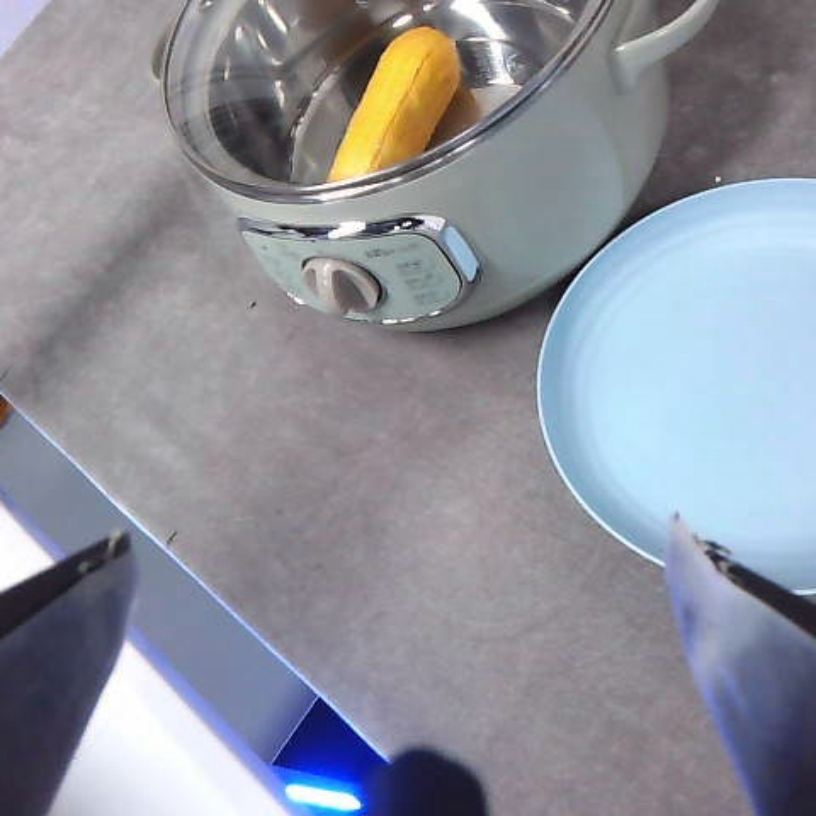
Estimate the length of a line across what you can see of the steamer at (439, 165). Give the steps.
Real size ≈ 22.8 cm
Edges: (192, 165), (651, 165)
Apparent size = 651 − 192 = 459 px
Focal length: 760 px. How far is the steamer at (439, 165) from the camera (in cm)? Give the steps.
Distance from the camera = focal length × real size / apparent size = 760 × 22.8 / 459 = 37.8 cm
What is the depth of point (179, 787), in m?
0.400
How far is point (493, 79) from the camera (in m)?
0.458
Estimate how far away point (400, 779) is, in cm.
35.0
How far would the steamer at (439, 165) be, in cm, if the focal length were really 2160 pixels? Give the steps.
Distance from the camera = focal length × real size / apparent size = 2160 × 22.8 / 459 = 107.3 cm
